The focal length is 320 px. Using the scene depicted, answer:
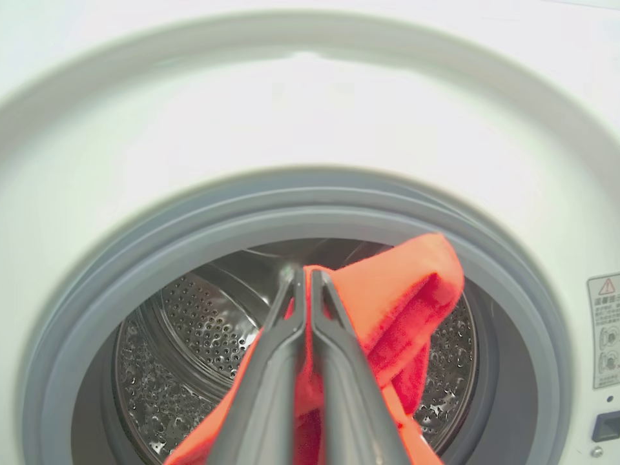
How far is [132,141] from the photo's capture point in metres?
0.13

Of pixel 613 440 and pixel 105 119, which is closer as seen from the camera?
pixel 105 119

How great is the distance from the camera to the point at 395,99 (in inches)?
5.46

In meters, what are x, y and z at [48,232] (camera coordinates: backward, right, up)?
(-0.134, -0.113, 0.000)

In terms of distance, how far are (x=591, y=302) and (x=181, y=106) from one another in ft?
0.74

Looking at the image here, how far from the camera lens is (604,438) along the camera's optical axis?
183 mm

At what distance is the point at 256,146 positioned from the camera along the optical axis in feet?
0.44

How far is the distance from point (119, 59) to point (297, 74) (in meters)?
0.07

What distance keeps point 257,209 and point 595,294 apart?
0.18m

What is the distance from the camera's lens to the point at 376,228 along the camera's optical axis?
14.4 cm

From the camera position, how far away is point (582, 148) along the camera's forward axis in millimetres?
145

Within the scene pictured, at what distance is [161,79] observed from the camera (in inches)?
5.07

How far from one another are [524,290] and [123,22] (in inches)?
8.37

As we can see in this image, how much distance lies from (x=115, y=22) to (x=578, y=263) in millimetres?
237

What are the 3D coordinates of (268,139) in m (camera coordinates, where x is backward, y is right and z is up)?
(-0.135, -0.018, 0.039)

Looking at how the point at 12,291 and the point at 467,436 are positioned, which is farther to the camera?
the point at 467,436

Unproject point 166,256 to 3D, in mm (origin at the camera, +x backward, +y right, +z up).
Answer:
(-135, -61, -11)

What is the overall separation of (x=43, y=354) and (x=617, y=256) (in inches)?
11.42

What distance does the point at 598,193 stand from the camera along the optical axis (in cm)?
15.1

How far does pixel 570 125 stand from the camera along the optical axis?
14.4cm

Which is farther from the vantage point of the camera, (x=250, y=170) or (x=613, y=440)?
(x=613, y=440)
